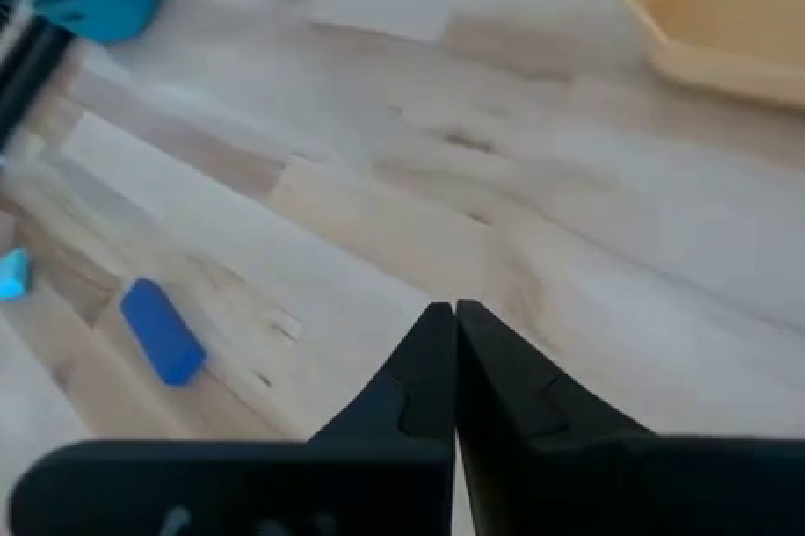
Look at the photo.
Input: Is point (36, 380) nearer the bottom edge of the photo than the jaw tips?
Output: Yes.
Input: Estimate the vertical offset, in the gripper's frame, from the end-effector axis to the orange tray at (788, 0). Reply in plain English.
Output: In the gripper's own frame, the vertical correction needed to align with the orange tray at (788, 0) is 6 cm up.
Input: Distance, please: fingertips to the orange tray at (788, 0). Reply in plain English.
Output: The separation between the fingertips and the orange tray at (788, 0) measures 24 cm.
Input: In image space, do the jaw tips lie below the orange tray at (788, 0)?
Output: Yes.
